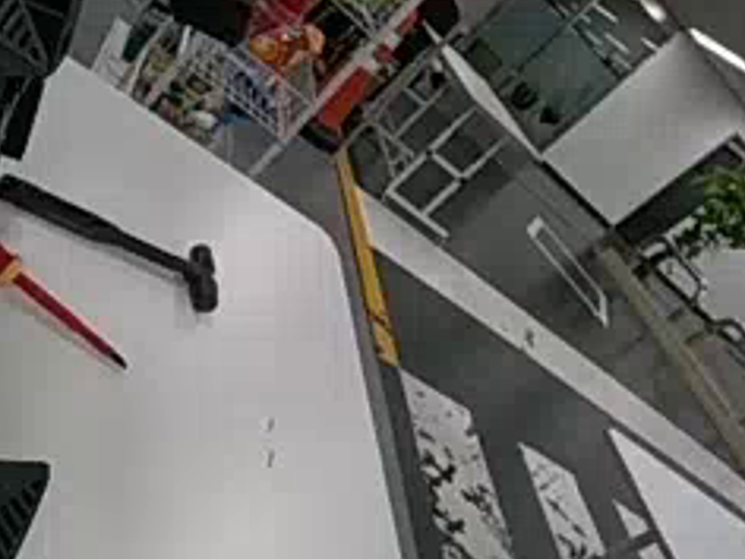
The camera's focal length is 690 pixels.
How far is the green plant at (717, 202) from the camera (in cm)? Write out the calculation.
True span ≈ 78.5 cm
Opposite edges: (713, 172), (724, 247)
Span in pixels = √((724 - 713)² + (247 - 172)²) = 76 px
Depth = focal length · true span / span in pixels = 690 · 78.5 / 76 = 712.7 cm
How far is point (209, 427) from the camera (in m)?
0.527
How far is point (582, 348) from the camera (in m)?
4.522
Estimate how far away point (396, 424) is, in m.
2.232
